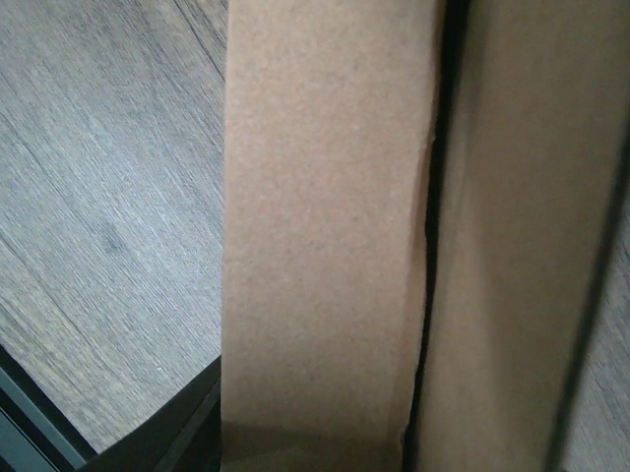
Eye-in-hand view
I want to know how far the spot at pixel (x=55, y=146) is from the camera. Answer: 18.1 centimetres
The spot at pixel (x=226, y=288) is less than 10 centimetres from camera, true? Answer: yep
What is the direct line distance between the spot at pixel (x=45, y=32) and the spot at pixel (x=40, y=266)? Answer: 11.1 centimetres
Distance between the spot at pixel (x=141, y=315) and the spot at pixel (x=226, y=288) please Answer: 16.6 centimetres
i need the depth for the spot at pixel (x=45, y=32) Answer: 17.0 centimetres
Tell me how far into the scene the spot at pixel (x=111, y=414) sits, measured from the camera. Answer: 21.3 centimetres
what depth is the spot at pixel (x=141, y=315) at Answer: 19.9 centimetres
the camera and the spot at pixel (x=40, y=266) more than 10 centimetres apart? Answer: yep
